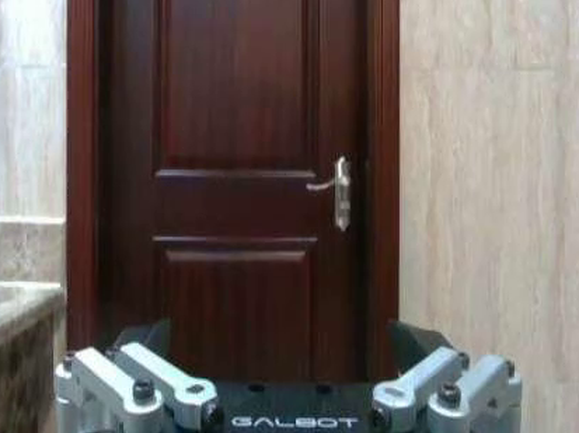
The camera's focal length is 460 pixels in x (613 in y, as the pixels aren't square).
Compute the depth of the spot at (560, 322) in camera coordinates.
Around 122.8 cm.

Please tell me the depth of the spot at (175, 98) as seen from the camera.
Around 122.1 cm.

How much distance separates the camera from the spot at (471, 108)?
Around 119.4 cm.

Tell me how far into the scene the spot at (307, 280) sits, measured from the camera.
Around 126.6 cm.

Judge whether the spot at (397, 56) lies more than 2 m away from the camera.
No.

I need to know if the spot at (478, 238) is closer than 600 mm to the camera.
No.

